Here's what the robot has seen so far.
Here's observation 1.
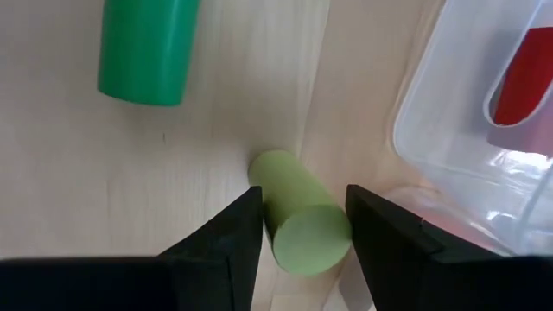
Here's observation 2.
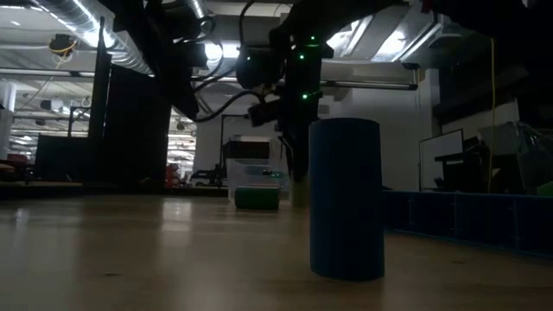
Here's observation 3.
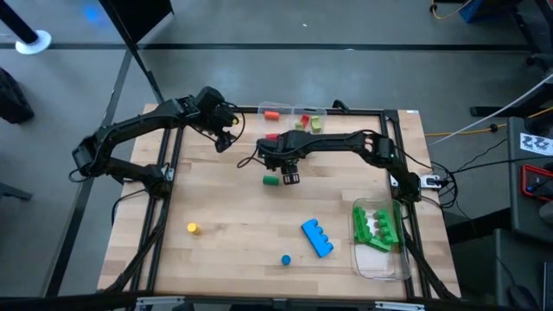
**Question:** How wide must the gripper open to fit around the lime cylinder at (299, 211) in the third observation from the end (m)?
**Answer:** 0.024 m

